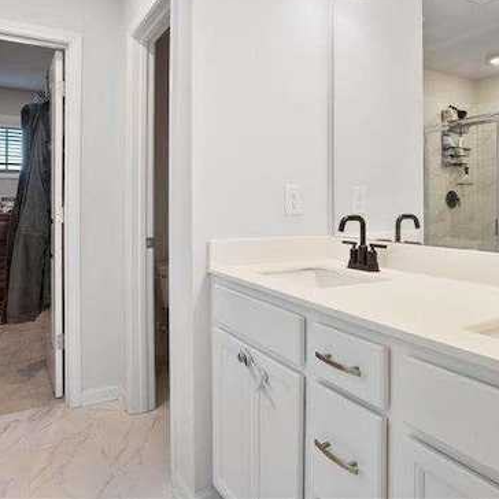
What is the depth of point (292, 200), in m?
1.81
